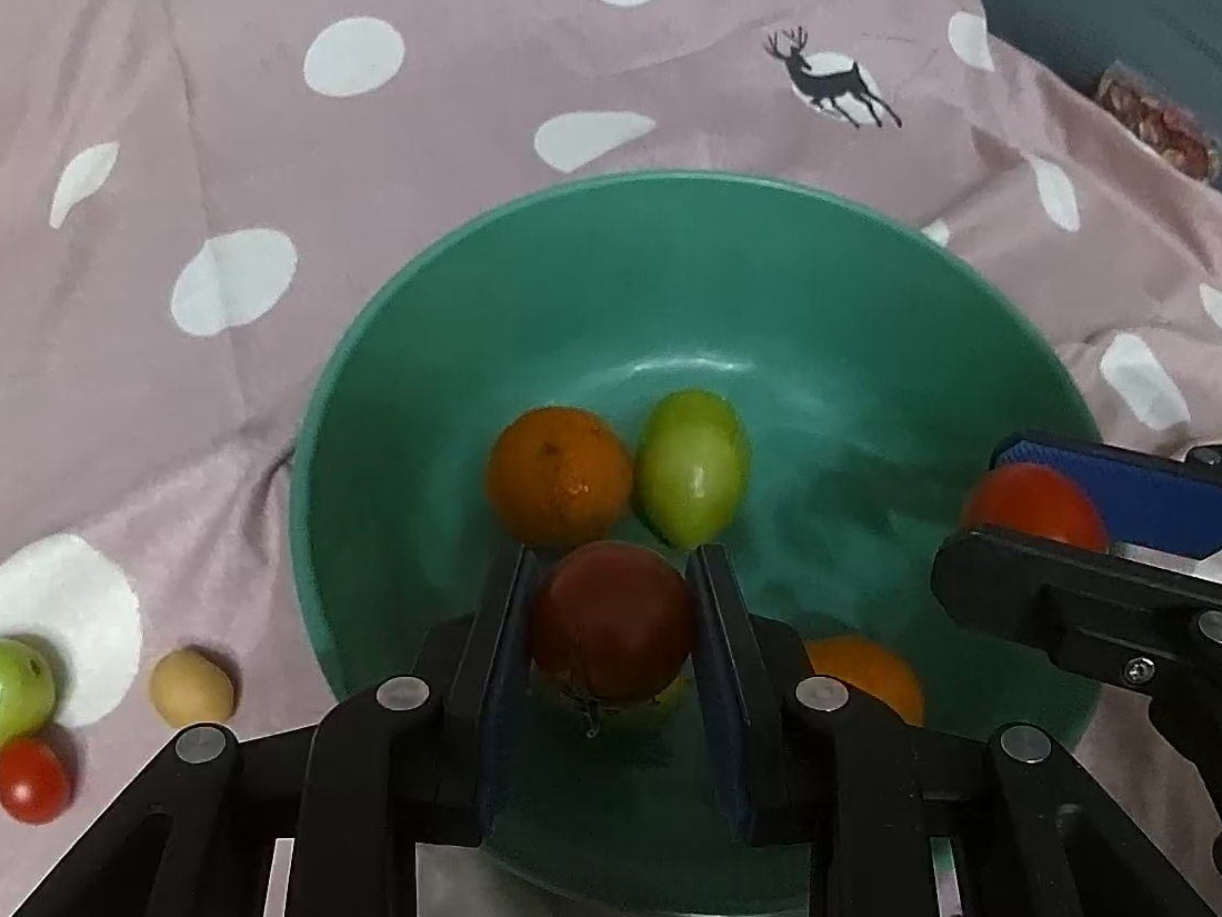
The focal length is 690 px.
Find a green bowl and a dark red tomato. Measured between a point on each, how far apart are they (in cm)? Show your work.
Green bowl: pixel (843, 250), depth: about 21.7 cm
Dark red tomato: pixel (613, 616), depth: about 10.2 cm
Gap in the image plane: about 11.2 cm
Depth gap = 21.7 - 10.2 = 11.5 cm
Total distance = sqrt(gap in the image plane^2 + depth gap^2) = sqrt(11.2^2 + 11.5^2) = 16.1 cm
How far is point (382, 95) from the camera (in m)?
0.38
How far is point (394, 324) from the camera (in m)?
0.18
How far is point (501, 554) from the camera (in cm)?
11.4
